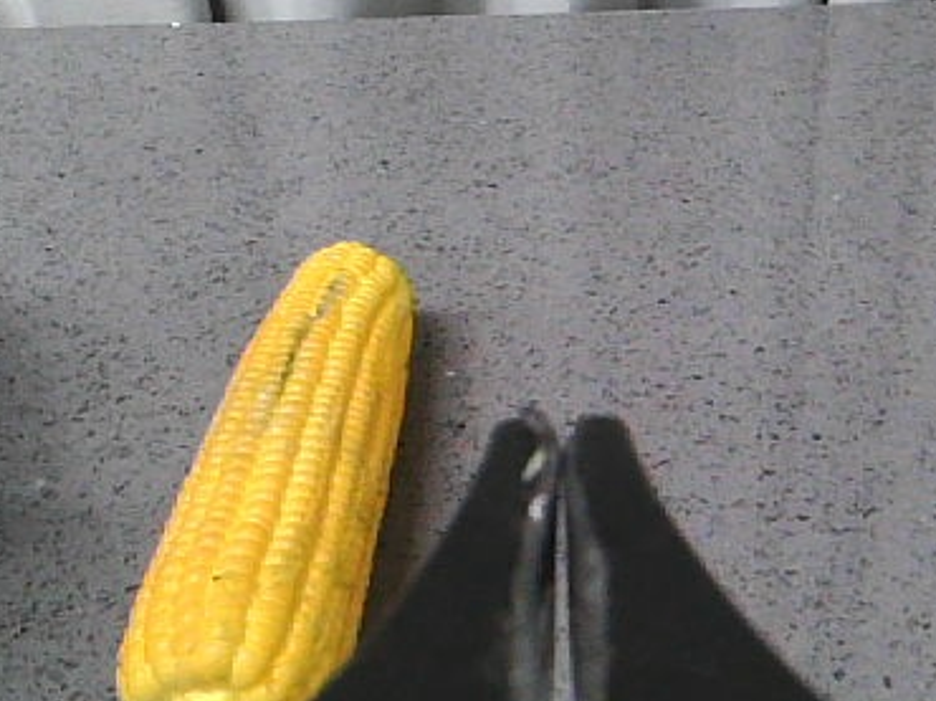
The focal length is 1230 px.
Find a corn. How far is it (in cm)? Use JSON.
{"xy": [249, 608], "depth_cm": 26.3}
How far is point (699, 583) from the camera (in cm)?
8.5
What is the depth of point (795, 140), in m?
0.502
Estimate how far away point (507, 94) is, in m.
0.538
